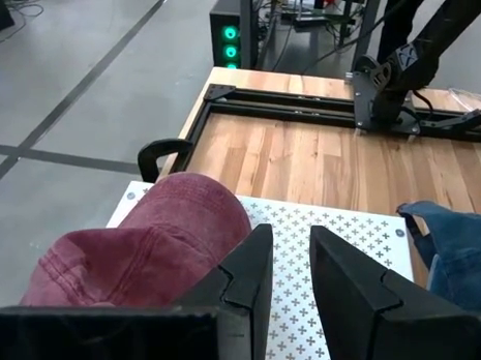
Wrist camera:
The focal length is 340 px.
Does the maroon cap lie closer than 17 in to the tips of the claw?
yes
